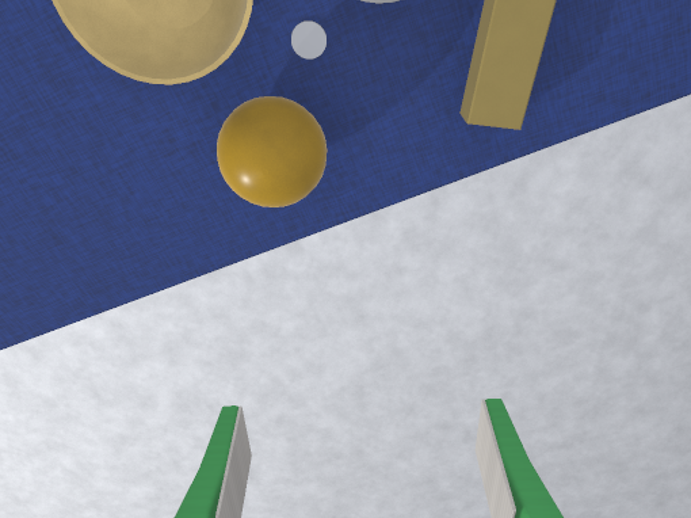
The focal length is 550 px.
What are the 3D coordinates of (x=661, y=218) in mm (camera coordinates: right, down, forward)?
(716, -90, 1242)

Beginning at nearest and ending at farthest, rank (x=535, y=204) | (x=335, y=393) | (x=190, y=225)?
1. (x=190, y=225)
2. (x=535, y=204)
3. (x=335, y=393)

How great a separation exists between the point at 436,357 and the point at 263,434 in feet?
1.825

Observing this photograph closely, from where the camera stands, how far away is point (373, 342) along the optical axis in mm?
1419

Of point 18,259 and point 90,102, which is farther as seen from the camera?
point 18,259

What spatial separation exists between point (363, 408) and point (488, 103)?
1.310 meters

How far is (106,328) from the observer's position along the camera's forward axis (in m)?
1.403

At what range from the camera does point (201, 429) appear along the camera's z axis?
5.169 feet

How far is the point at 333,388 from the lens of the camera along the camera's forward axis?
1497 mm

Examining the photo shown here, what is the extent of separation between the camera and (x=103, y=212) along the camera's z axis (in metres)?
0.393

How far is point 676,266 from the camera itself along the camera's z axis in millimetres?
1302

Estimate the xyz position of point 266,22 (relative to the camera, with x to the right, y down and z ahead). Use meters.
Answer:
(-0.048, -0.142, 0.331)

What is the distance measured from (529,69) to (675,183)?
107.7 centimetres

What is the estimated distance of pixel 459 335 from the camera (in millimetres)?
1406

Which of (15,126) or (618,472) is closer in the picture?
(15,126)

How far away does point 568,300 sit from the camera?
1351 mm

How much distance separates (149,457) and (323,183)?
4.982ft
